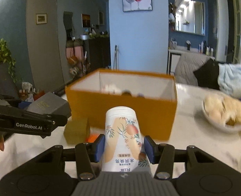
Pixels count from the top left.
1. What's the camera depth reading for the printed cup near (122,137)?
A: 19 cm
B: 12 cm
B: 12 cm
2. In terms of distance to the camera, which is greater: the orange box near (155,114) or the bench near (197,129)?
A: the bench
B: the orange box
A: the bench
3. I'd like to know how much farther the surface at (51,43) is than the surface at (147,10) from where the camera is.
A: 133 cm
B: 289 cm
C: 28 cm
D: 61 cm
D: 61 cm
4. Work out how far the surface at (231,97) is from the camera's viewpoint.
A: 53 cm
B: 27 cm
A: 53 cm
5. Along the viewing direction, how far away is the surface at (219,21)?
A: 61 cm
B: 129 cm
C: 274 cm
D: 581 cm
B: 129 cm
